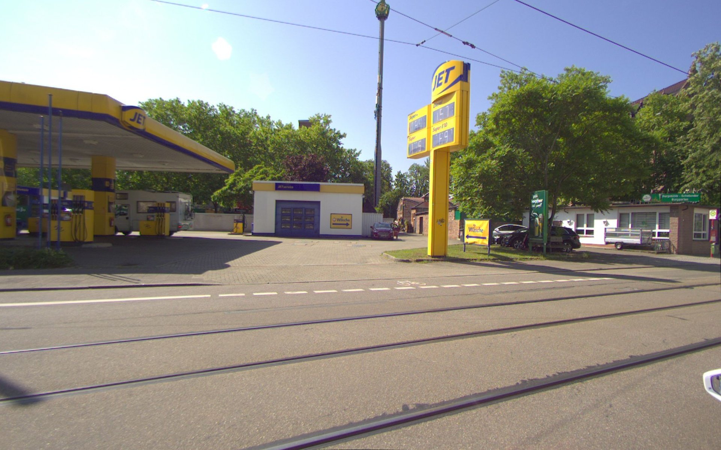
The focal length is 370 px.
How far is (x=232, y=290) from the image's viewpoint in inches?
316

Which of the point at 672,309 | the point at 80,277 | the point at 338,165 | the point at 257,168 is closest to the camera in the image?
the point at 672,309

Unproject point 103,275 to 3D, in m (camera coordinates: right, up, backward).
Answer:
(-6.57, -1.16, -9.34)

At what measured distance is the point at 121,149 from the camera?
20.6 metres

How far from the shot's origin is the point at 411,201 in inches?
2732

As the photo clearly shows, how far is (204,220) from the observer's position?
43371 millimetres

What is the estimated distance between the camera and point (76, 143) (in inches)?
753

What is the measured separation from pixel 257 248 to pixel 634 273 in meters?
15.3

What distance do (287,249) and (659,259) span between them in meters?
19.7

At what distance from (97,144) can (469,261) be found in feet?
64.0

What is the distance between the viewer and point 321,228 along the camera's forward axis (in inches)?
1239

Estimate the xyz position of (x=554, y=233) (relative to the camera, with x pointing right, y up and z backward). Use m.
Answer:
(11.11, -0.29, -21.43)

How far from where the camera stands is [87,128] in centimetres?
1535

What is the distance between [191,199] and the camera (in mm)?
26439

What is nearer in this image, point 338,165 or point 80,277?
point 80,277

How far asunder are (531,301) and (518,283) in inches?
91.2

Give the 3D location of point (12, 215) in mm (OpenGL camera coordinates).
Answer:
(-15291, 528, -16102)

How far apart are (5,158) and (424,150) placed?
18038mm

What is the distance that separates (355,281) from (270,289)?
239 cm

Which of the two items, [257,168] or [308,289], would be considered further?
[257,168]

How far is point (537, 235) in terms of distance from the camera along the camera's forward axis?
62.6ft

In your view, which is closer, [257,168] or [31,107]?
[31,107]

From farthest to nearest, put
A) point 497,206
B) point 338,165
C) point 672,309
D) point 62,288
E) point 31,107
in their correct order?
point 338,165 > point 497,206 > point 31,107 > point 62,288 > point 672,309
